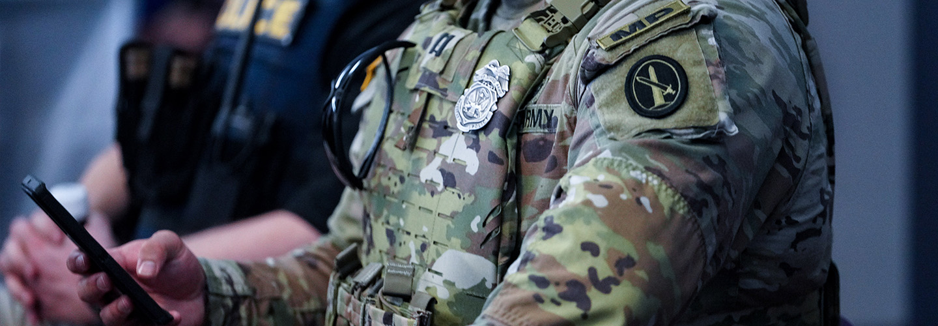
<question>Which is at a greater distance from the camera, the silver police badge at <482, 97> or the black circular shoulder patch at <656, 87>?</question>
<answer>silver police badge</answer>
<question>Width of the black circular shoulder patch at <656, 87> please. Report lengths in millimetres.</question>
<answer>55</answer>
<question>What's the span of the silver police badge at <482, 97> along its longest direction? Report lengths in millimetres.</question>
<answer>76</answer>
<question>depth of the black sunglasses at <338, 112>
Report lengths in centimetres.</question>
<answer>128.8</answer>
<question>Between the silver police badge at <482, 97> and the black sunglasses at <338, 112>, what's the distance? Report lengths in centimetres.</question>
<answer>19.4</answer>
